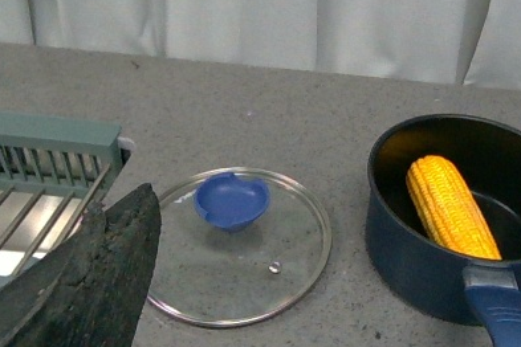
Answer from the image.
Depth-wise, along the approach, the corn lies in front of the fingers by 25.1 centimetres.
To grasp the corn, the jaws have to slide right.
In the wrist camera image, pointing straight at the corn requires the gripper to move down.
